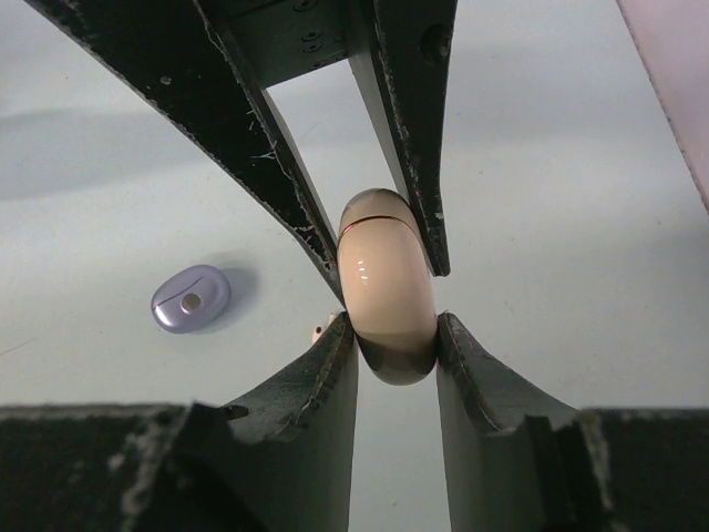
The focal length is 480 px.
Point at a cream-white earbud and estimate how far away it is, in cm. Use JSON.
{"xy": [381, 259], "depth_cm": 11.6}
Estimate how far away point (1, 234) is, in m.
0.417
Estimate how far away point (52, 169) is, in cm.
44.3
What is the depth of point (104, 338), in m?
0.393
